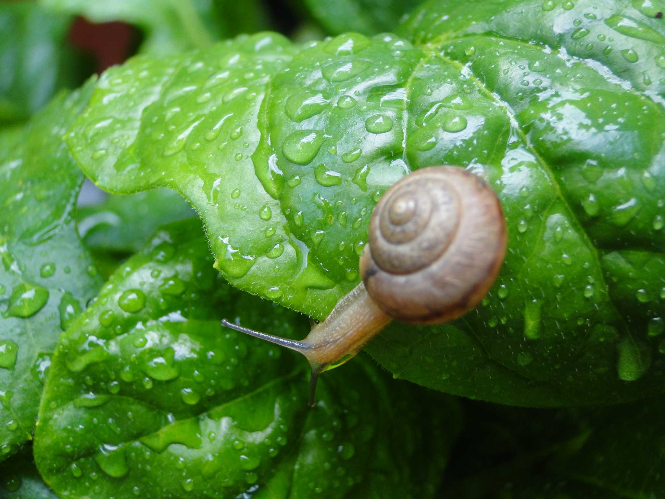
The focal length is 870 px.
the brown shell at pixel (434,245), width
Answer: around 16 millimeters
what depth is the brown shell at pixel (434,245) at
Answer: around 86 millimeters
